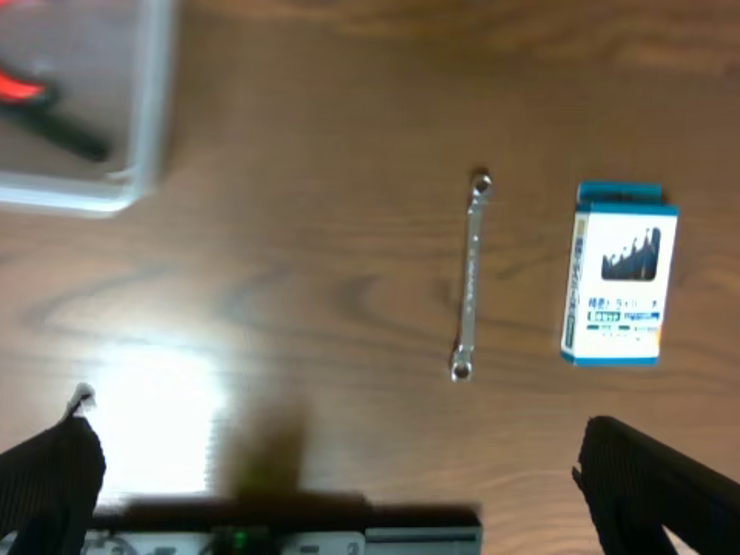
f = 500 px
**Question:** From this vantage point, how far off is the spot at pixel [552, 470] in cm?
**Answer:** 45.3 cm

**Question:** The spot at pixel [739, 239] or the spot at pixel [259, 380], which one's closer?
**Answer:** the spot at pixel [259, 380]

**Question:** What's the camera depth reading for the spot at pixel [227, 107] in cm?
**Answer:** 35.7 cm

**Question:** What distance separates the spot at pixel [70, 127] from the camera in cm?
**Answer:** 33.6 cm

